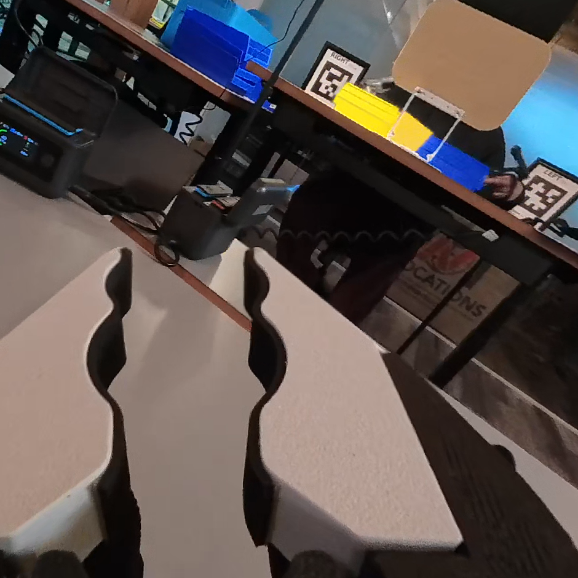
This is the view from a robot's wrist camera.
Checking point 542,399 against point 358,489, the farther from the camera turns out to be point 542,399.
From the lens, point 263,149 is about 1.98 meters away.
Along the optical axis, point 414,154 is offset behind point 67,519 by 1.53 meters.
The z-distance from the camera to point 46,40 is 2.14 meters.
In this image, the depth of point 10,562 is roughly 0.06 meters.
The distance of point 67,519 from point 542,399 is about 4.13 meters.
